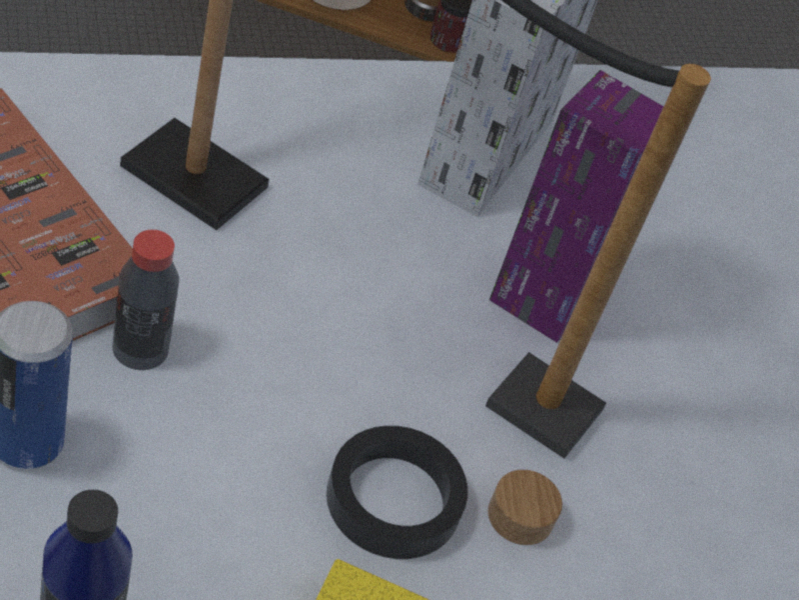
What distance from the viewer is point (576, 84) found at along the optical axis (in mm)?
1561

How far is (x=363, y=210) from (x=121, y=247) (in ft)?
0.763

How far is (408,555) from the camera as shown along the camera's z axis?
1.156 m

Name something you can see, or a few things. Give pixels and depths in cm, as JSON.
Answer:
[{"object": "bottle", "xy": [87, 552], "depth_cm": 94.7}, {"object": "cylinder", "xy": [524, 507], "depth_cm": 118.0}]

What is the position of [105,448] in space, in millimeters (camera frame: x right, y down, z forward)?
(-218, 110, 1170)

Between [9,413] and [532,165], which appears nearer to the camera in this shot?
[9,413]

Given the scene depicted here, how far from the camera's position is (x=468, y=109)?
133.7cm

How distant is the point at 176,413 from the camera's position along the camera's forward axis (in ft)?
3.948

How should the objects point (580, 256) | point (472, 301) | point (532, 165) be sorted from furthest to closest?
point (532, 165) → point (472, 301) → point (580, 256)

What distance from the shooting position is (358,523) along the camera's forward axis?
114.3 cm

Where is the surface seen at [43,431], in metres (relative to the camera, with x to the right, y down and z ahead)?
(-0.251, 0.093, 1.110)

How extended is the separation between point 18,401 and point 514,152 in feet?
1.753

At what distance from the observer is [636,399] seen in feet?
4.290

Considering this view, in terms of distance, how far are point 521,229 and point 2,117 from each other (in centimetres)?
44.5

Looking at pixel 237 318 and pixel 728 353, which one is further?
pixel 728 353

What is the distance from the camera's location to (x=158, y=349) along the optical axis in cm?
121.1

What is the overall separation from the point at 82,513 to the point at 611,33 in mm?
2211

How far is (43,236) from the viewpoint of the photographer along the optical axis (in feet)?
4.092
